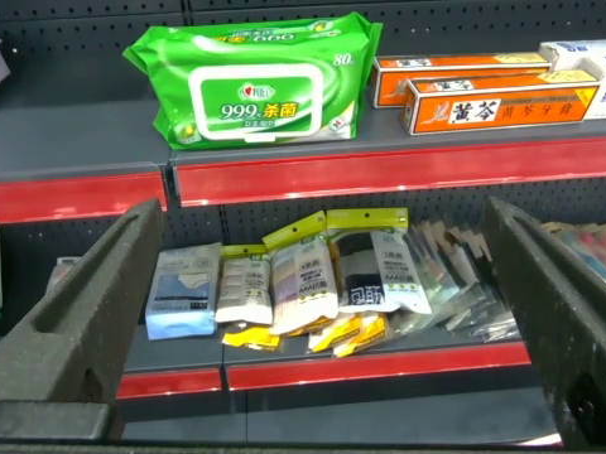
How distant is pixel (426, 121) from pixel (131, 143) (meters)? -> They're about 0.296 m apart.
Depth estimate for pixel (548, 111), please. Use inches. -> Around 16.9 in.
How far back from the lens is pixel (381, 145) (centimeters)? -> Roughly 40.7 cm from the viewpoint.
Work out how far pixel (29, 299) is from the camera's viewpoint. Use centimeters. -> Pixel (29, 299) sits about 77.4 cm away.
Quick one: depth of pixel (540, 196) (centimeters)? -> It's roughly 89.0 cm from the lens.
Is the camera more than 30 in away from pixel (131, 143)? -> no
